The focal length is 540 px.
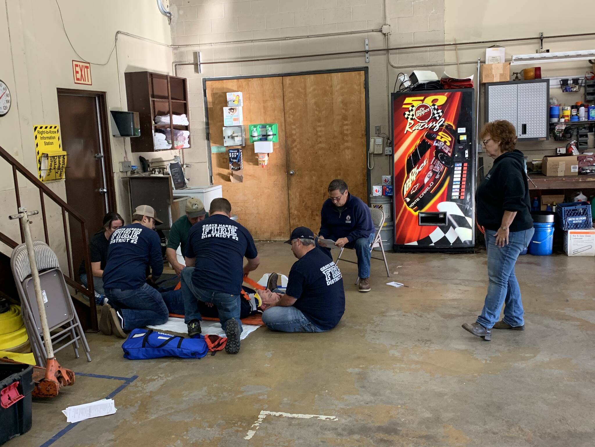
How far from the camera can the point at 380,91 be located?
736 cm

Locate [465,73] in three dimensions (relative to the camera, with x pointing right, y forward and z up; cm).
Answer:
(221, 709, 197)

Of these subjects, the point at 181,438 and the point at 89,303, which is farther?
the point at 89,303

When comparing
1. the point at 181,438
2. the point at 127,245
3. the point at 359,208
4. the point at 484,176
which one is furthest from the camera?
the point at 484,176

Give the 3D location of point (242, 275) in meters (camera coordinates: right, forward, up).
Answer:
(-0.43, 4.23, -0.40)

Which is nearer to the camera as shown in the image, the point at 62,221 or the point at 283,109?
the point at 62,221

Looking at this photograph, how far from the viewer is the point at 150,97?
6.66m

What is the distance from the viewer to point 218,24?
7734mm

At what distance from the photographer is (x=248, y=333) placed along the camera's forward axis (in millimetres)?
4336

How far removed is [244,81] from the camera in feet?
25.4

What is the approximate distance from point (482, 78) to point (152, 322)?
5013 mm

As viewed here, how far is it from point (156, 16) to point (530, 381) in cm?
659

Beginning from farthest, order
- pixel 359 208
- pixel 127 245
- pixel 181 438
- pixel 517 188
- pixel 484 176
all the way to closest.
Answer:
pixel 484 176, pixel 359 208, pixel 127 245, pixel 517 188, pixel 181 438

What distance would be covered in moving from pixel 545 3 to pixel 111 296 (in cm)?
617

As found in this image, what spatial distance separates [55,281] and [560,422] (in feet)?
11.2

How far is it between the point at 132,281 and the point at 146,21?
14.1 ft

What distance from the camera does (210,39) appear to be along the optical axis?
780 cm

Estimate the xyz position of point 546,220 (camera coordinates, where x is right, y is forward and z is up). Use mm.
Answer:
(2964, 6406, 36)

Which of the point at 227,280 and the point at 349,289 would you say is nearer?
the point at 227,280

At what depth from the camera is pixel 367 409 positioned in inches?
122

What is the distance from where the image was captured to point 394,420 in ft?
9.78

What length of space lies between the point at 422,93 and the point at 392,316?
124 inches

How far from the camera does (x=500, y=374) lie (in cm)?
347
